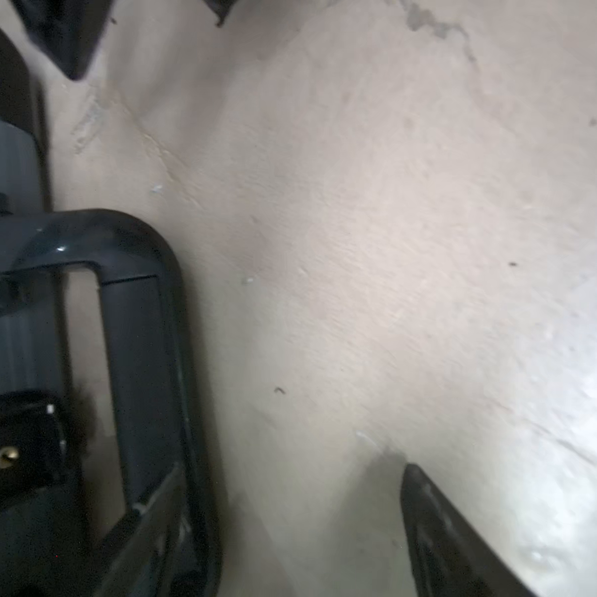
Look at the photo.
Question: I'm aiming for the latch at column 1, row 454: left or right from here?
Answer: Looks like left.

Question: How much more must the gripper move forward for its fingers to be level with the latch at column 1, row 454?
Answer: Estimated 11mm.

